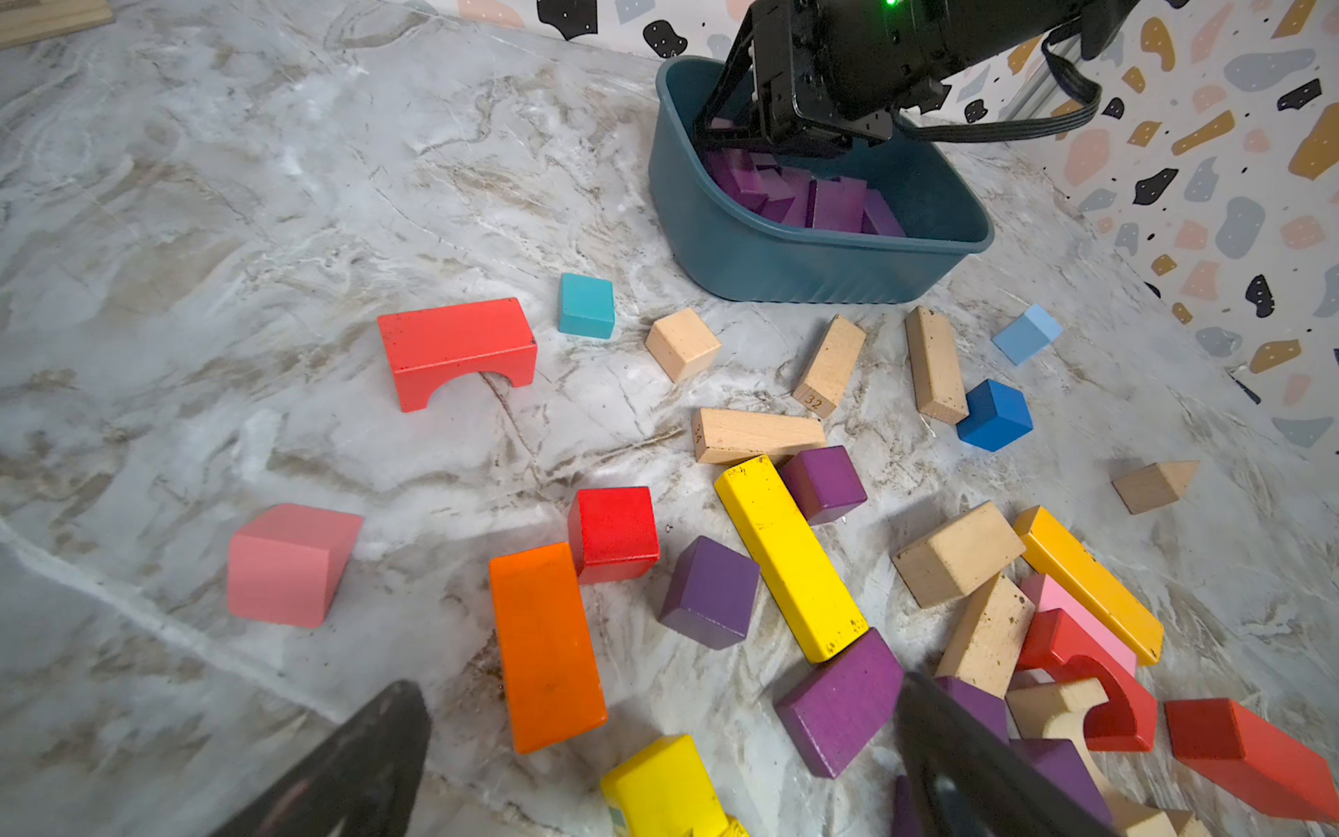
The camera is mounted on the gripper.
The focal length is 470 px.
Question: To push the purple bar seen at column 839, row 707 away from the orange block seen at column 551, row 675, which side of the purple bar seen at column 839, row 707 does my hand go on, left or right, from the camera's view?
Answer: left

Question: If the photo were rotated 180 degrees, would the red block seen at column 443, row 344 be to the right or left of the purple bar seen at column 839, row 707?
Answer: right

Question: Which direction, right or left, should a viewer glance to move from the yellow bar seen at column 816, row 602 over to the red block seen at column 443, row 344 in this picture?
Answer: left

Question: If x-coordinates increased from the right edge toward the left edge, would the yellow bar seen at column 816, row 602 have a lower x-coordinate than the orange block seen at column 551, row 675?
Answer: yes

